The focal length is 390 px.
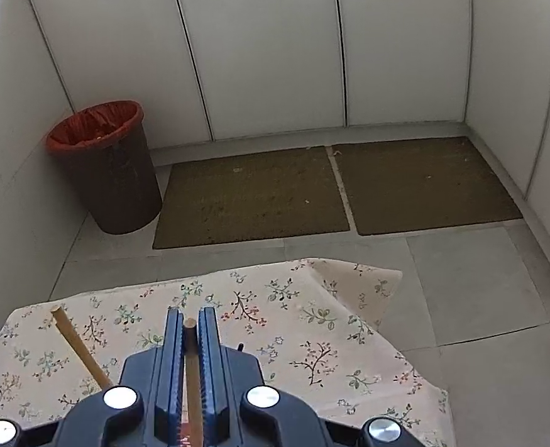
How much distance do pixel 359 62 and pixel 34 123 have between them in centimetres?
87.6

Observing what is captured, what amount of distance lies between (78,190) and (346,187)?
0.717 meters

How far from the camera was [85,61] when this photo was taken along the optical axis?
922 mm

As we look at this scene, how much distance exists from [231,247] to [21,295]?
1.681 feet

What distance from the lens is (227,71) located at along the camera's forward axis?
989 millimetres

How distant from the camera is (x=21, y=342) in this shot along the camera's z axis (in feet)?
1.461

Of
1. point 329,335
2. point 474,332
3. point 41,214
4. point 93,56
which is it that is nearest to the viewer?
point 329,335

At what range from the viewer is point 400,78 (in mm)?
1021

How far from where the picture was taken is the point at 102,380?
0.263 meters

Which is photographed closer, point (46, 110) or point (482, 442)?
point (482, 442)

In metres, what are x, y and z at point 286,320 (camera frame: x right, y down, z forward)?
(0.016, 0.115, 0.453)

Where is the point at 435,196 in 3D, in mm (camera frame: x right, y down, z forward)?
(444, -72, 996)

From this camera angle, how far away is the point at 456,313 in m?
0.733

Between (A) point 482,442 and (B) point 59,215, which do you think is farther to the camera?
(B) point 59,215

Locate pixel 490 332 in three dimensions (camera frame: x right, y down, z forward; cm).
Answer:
(45.5, 21.3, 68.8)

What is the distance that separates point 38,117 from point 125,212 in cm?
34.9

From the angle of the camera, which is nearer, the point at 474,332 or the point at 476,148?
the point at 474,332

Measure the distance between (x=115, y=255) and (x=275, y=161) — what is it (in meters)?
0.541

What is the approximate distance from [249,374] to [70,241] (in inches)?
41.08

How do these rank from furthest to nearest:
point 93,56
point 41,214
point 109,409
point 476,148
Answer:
1. point 476,148
2. point 93,56
3. point 41,214
4. point 109,409

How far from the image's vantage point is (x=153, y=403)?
0.247 ft

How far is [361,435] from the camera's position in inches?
2.90

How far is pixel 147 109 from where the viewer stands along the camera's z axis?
104.7 centimetres
